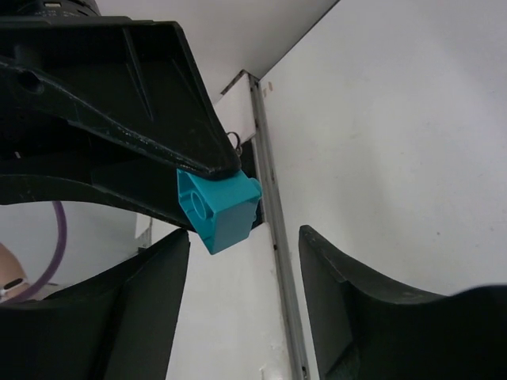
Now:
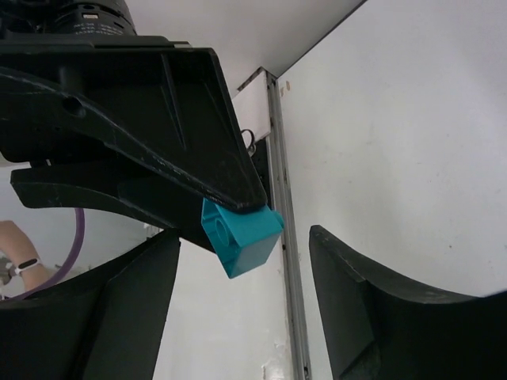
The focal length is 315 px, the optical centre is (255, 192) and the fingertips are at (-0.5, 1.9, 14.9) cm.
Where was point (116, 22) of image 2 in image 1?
[79, 10]
